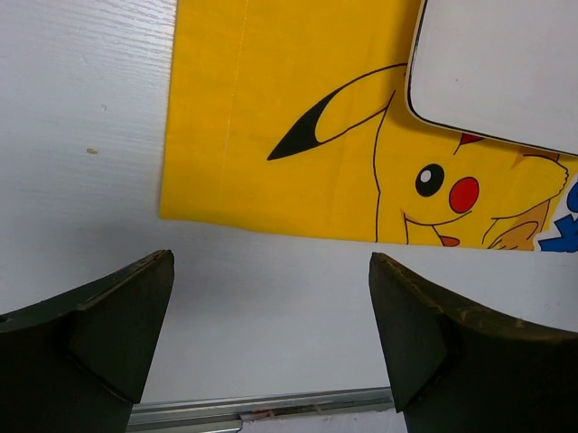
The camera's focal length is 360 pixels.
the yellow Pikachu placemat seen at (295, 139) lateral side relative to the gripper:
right
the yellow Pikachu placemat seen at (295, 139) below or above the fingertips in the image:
above
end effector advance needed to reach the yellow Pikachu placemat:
0.13 metres
